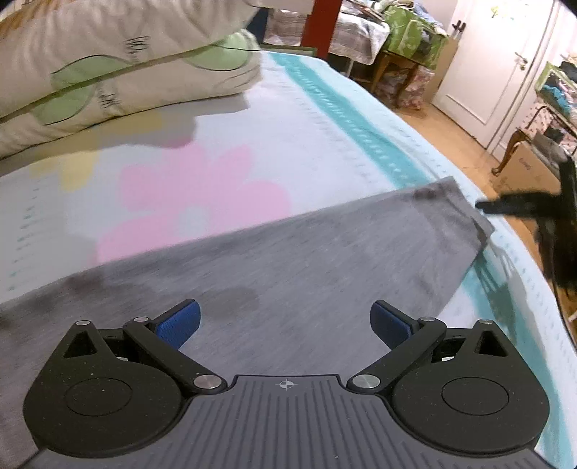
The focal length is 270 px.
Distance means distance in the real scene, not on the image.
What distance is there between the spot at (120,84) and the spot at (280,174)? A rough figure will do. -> The spot at (280,174) lies at a distance from the spot at (120,84) of about 312 millimetres.
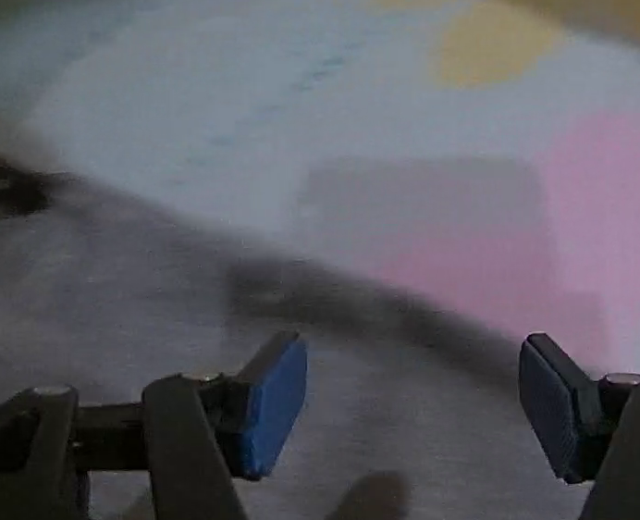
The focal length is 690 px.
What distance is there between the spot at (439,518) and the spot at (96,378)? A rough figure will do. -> The spot at (96,378) lies at a distance from the spot at (439,518) of about 116 millimetres.
